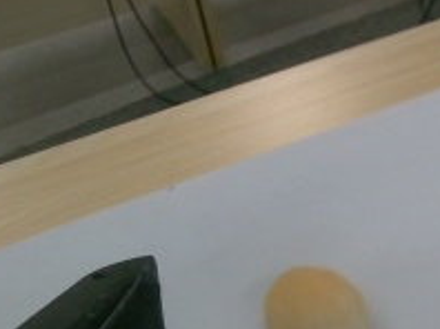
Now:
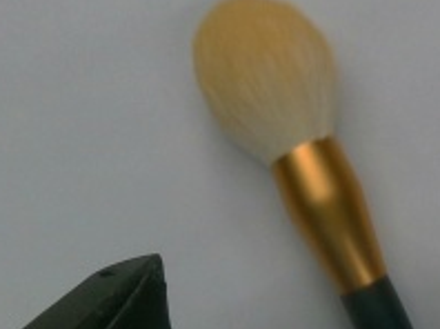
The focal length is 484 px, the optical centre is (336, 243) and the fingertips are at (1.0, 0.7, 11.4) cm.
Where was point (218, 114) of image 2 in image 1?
out of view
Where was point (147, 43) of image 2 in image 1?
[226, 308]
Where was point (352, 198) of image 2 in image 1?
out of view
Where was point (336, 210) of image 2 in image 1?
out of view
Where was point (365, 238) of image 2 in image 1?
out of view
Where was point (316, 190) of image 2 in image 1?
out of view
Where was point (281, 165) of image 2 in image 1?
out of view
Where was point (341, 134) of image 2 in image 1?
out of view
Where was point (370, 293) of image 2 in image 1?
out of view
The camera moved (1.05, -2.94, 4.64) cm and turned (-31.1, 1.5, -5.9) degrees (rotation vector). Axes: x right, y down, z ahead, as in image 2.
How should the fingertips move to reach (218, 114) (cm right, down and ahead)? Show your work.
In image 1: out of view, so can't triangulate
Estimated depth: about 14.2 cm
Right of the camera = (x - centre x) * depth / focal length = (218 - 336) * 14.2 / 484 = -3.5 cm
Down from the camera = (y - centre y) * depth / focal length = (114 - 243) * 14.2 / 484 = -3.8 cm
From the fingertips = (right, down, depth) - fingertips = (-3.5, -3.8, 14.2) - (1.0, 0.7, 11.4) = (-4.5, -4.5, 2.8) cm
If I closed now, would that point be between the fingertips? no
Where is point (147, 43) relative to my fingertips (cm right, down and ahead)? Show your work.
In image 1: (226, 308)
Lens distortion: small
Corrected for the turn = (226, 308) rotated by (31.1, -1.5, 5.9) degrees = (210, 19)
Disparity in x = 210 - 147 = 63 px
Pixels from centre = 210 - 336 = -126 px
Depth = (focal length * move right - pixels from centre * move ahead) / disparity = (484 * 1.05 - (-126) * 4.64) / 63 = (508.2 - (-584.64)) / 63 = 1092.84 / 63 = 17.3 cm
Right of the camera = (x - centre x) * depth / focal length = (147 - 336) * 17.3 / 484 = -6.8 cm
Down from the camera = (y - centre y) * depth / focal length = (43 - 243) * 17.3 / 484 = -7.1 cm
From the fingertips = (right, down, depth) - fingertips = (-6.8, -7.1, 17.3) - (1.0, 0.7, 11.4) = (-7.8, -7.8, 5.9) cm
If I closed now, would that point be between the fingertips? no
